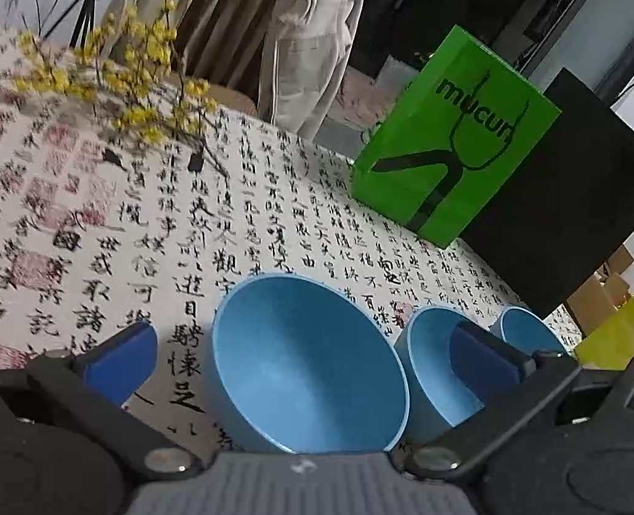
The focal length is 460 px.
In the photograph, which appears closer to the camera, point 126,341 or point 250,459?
point 250,459

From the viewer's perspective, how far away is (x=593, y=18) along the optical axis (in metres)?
2.02

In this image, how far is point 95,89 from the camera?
48.2 cm

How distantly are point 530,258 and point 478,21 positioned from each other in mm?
3335

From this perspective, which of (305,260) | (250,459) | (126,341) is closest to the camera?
(250,459)

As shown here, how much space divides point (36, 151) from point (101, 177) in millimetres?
73

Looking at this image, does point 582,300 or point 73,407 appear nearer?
point 73,407

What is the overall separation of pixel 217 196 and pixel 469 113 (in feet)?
1.10

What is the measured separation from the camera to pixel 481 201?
63.8 cm

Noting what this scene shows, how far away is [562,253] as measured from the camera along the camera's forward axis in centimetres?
67.4

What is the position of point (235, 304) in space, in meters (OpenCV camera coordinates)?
(-0.055, 0.032, 0.310)

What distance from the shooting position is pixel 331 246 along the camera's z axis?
0.54 m

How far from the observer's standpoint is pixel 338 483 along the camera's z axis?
5.8 cm

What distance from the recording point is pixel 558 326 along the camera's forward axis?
29.31 inches

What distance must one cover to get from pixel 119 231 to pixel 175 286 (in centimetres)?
7.1

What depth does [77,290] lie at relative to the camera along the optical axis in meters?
0.32

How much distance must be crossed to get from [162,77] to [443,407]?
1.560 ft

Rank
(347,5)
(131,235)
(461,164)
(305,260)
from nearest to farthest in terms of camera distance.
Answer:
(131,235), (305,260), (461,164), (347,5)

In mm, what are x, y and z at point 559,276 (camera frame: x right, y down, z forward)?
(399, 39, 687)

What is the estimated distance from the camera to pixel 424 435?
351mm

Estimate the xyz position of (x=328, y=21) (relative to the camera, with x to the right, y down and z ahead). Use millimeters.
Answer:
(34, -613, 1094)

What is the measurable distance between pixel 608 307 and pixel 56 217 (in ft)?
7.83

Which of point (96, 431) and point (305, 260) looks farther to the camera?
point (305, 260)
